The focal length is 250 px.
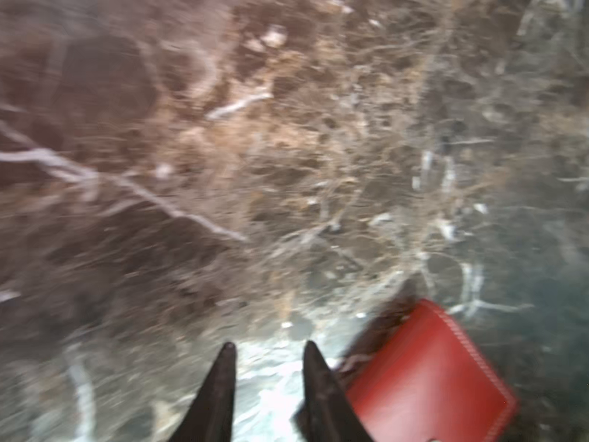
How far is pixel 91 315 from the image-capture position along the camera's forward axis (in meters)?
0.123

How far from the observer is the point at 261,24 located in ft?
0.527

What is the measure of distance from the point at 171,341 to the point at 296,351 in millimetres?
71

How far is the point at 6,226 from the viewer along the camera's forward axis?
0.382 ft

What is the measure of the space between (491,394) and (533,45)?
238mm

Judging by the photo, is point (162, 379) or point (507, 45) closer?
point (162, 379)

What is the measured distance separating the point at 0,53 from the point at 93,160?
0.259 feet

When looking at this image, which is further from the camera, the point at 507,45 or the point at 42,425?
the point at 507,45

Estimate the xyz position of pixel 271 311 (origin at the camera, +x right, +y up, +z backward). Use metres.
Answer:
(-0.014, -0.050, -0.146)

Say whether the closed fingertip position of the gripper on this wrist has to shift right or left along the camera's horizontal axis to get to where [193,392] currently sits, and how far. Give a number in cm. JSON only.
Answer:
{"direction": "left", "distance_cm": 4.5}

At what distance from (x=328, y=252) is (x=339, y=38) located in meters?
0.137

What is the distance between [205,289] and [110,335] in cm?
5.4

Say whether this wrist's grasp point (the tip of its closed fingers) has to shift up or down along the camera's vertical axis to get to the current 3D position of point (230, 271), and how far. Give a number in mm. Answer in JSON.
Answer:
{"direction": "up", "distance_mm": 21}

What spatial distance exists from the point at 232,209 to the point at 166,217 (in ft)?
0.125

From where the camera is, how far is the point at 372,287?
162 mm

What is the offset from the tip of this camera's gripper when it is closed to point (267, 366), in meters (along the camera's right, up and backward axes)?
(-0.005, -0.030, -0.047)

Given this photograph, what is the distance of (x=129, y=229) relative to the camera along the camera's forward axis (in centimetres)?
13.1

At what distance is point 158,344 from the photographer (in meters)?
0.130

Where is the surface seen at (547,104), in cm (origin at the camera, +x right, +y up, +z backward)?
(19.0, 8.3, -20.8)

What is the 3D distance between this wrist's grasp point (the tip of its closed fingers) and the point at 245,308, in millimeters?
50

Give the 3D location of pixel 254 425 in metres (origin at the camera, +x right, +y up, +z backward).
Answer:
(-0.023, -0.106, -0.138)

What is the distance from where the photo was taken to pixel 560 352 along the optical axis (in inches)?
7.44

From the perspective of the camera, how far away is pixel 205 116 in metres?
0.147

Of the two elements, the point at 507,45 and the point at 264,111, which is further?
the point at 507,45

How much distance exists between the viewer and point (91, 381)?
0.121 meters
